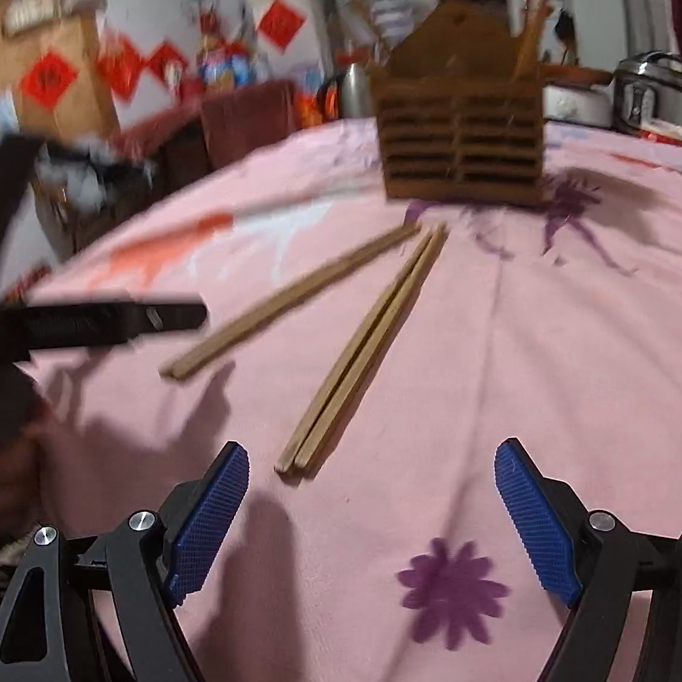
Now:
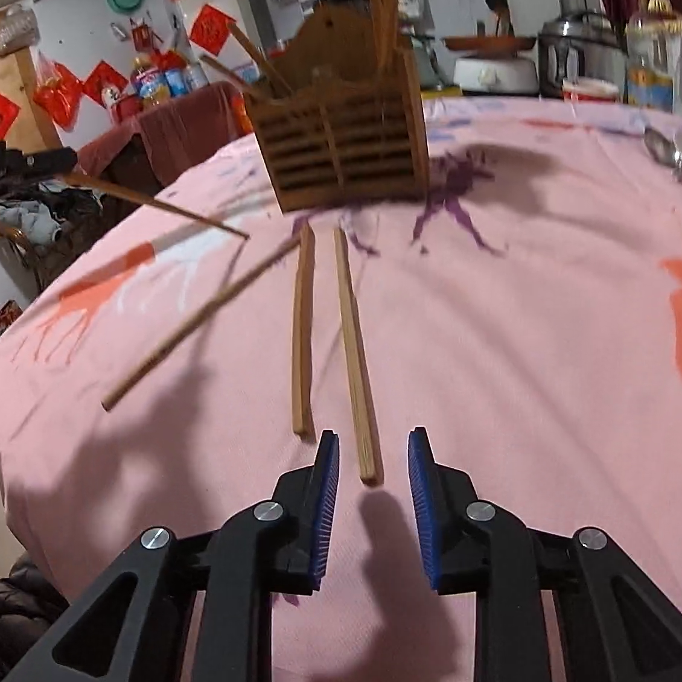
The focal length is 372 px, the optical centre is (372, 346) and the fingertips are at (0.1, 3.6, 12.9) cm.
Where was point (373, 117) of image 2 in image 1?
[500, 119]
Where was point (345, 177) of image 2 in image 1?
[464, 175]
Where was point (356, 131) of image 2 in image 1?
[483, 129]
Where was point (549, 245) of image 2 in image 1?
[672, 273]
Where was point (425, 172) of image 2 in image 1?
[541, 185]
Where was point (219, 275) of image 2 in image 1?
[320, 252]
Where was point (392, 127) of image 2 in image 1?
[518, 132]
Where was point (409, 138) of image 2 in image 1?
[535, 147]
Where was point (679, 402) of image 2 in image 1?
out of view
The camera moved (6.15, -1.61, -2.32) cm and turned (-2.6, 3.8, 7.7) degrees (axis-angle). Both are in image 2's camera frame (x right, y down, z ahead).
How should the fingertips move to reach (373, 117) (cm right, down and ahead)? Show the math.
In image 1: (500, 119)
Lens distortion: too large to triangulate
Estimated depth ≈ 26.3 cm
Right of the camera ≈ 0.1 cm
Down from the camera ≈ -18.6 cm
Offset = (right, down, depth) - fingertips = (0.1, -18.6, 26.3) - (0.1, 3.6, 12.9) = (0.0, -22.2, 13.4) cm
Between the fingers? no
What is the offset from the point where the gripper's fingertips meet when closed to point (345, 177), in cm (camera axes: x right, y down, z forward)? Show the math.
In image 1: (464, 175)
Lens distortion: too large to triangulate
Estimated depth ≈ 30.8 cm
Right of the camera ≈ -2.4 cm
Down from the camera ≈ -15.0 cm
Offset = (right, down, depth) - fingertips = (-2.4, -15.0, 30.8) - (0.1, 3.6, 12.9) = (-2.5, -18.6, 17.9) cm
Between the fingers? no
